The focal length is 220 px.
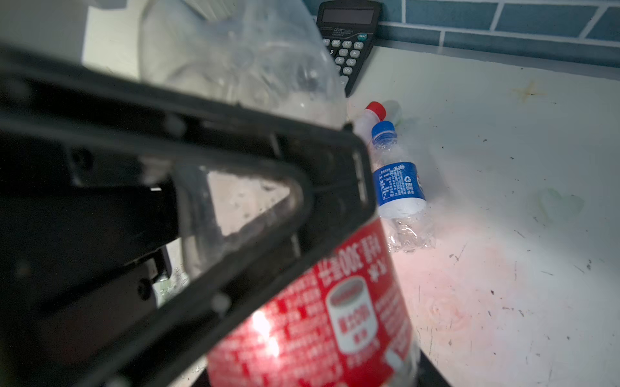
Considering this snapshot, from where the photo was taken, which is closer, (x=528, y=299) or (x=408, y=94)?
(x=528, y=299)

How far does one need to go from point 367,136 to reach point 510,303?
0.769 ft

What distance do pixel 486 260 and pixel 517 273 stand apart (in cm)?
2.7

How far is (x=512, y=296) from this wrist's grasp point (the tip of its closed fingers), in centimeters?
24.2

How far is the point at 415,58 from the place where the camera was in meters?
0.341

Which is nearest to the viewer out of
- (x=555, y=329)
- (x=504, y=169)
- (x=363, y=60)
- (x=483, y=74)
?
(x=555, y=329)

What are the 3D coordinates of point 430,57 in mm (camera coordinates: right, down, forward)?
(175, -207, 333)

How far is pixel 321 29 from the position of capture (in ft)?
1.296

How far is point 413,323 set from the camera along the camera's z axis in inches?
9.63

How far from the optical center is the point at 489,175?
0.260 m

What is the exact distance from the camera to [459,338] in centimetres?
22.7

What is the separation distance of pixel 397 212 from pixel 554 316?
170mm

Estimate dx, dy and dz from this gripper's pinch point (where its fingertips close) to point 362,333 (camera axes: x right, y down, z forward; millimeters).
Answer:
(11, -26, -50)

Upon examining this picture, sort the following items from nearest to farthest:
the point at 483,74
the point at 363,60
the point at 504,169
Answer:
1. the point at 504,169
2. the point at 483,74
3. the point at 363,60

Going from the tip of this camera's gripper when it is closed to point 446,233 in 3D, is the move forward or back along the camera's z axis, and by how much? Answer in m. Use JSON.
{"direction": "forward", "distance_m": 0.164}

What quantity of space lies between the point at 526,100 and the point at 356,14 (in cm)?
27.6

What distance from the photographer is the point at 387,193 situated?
0.237 metres

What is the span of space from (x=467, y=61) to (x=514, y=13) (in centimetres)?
5.9

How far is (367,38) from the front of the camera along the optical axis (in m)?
0.353

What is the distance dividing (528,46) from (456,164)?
0.613 feet

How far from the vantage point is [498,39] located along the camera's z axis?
1.004 ft

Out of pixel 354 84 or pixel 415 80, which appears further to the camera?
pixel 354 84

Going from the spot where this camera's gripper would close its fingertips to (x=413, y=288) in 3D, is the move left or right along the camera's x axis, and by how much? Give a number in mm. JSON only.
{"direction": "right", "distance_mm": 115}

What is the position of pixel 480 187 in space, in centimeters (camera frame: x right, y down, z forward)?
(19.6, -1.7, 26.0)

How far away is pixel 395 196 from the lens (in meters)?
0.231

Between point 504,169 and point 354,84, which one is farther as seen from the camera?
point 354,84

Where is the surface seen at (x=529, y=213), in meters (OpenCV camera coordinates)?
(0.232, 0.010, 0.236)
